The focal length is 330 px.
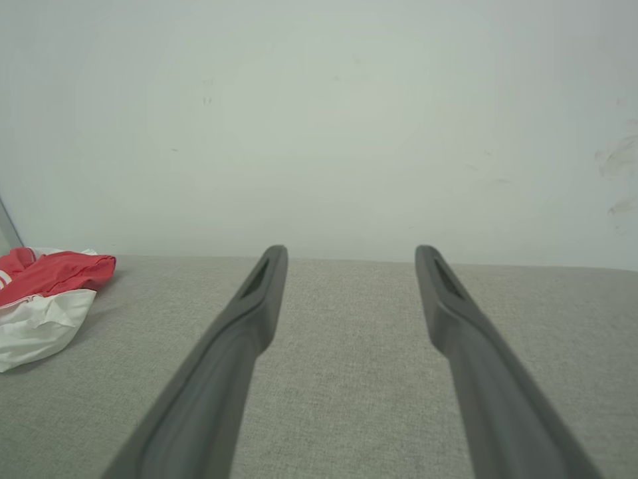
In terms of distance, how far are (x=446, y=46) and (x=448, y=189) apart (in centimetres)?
23.6

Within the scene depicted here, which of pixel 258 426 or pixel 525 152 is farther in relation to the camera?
pixel 525 152

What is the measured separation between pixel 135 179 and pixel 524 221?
83.7cm

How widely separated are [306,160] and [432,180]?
0.246 metres

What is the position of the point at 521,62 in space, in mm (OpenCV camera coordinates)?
(319, -281, 475)

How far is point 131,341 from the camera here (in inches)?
14.31

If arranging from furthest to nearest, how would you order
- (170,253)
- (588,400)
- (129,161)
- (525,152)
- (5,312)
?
(170,253) → (129,161) → (525,152) → (5,312) → (588,400)

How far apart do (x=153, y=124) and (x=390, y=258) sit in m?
0.573

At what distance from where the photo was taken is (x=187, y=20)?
59.9cm

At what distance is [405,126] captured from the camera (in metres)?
0.563

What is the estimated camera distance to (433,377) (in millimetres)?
267

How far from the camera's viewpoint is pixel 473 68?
497 millimetres

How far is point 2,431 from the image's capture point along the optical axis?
281 millimetres

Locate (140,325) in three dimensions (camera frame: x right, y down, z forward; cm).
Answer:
(-20.4, 9.9, 38.9)

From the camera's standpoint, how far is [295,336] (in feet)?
1.103

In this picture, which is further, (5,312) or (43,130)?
(43,130)

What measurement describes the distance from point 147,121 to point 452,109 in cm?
61.1

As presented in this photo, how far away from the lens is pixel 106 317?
416 millimetres

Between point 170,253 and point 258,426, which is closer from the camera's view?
point 258,426

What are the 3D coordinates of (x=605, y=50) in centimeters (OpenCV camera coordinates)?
(43.3, -28.8, 43.5)

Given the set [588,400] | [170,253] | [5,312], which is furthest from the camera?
[170,253]

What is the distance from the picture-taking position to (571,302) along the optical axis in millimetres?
335

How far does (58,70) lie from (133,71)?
19.4 cm
